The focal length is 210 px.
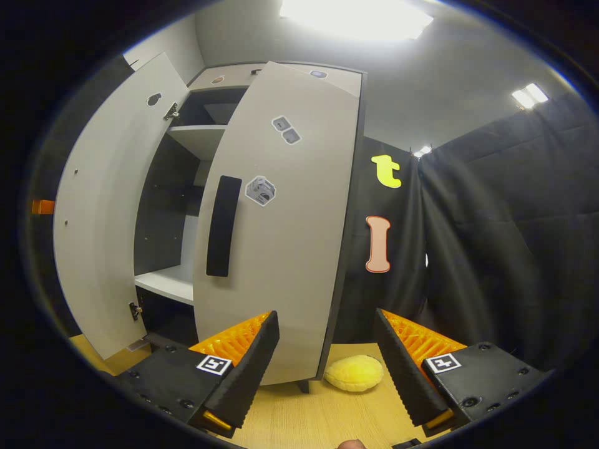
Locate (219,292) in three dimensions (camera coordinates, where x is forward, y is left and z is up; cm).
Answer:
(29.6, 13.6, -12.5)

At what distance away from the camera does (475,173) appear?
66.1 centimetres

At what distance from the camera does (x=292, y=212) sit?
0.34 metres

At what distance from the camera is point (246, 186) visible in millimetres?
313

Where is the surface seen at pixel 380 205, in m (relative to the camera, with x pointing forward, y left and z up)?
(0.952, -0.412, 0.112)

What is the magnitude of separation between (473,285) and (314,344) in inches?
29.65

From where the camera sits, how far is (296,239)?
1.106ft

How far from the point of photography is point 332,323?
352 mm

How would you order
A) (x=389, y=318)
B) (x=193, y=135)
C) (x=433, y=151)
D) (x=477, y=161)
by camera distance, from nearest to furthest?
(x=389, y=318)
(x=193, y=135)
(x=477, y=161)
(x=433, y=151)

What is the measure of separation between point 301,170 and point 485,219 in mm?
845

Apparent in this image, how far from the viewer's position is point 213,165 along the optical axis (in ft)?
0.97

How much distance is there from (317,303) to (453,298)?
0.76 meters

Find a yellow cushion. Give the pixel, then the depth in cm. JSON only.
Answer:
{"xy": [354, 371], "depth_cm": 40.7}

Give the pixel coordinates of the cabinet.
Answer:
(275, 82)

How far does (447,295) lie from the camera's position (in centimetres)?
69.3

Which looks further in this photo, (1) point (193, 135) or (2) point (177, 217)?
(2) point (177, 217)

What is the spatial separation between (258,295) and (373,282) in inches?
27.61

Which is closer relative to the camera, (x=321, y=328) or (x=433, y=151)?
(x=321, y=328)

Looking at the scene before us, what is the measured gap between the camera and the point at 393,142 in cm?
120.7
